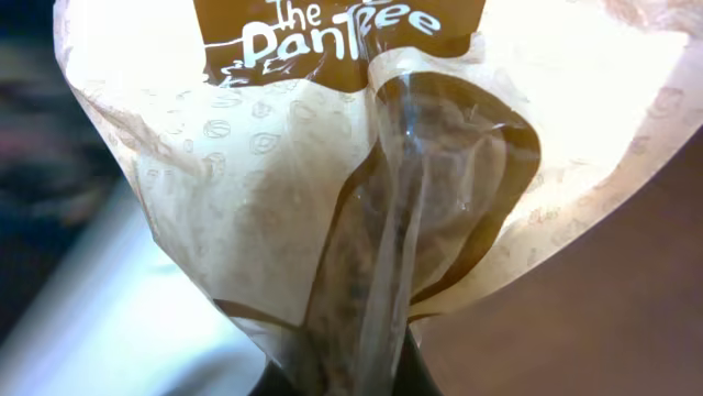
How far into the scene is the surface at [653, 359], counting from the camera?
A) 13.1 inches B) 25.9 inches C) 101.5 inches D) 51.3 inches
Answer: A) 13.1 inches
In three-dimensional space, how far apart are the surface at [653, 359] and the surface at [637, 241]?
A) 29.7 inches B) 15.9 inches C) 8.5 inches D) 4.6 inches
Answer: D) 4.6 inches
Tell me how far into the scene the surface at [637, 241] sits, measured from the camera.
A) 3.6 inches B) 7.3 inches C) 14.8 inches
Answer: C) 14.8 inches
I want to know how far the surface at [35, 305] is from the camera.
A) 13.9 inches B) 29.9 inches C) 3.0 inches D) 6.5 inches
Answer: A) 13.9 inches
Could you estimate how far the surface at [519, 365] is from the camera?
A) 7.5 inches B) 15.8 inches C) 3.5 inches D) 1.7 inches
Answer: B) 15.8 inches
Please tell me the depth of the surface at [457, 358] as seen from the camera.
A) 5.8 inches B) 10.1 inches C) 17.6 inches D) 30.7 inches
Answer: C) 17.6 inches
